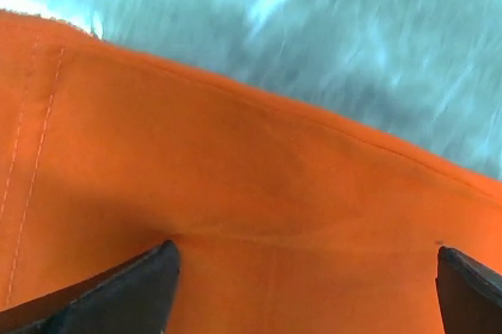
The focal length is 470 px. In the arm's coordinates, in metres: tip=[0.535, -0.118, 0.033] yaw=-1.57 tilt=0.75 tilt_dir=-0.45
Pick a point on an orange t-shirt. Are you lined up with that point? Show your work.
Orange t-shirt: at (300, 304)
Spot straight below the gripper: (289, 241)
Gap right in the picture ≈ 0.005 m
Gap up in the picture ≈ -0.025 m
Picture right, in the arm's axes = (cos(yaw), sin(yaw)) = (cos(-1.57), sin(-1.57)) = (0.001, -1.000)
Picture up, in the arm's axes = (-sin(yaw), cos(yaw)) = (1.000, 0.001)
Move = gap right × picture right + gap up × picture up = 0.005 × (0.001, -1.000) + (-0.025) × (1.000, 0.001) = (-0.025, -0.005) m
Goal = tip + move = (0.535, -0.118) + (-0.025, -0.005) = (0.510, -0.123) m
Length of the move = √((-0.025)² + (-0.005)²) = 0.025 m
Lined up (within 0.02 m)? 0.025 ≥ 0.02, so no
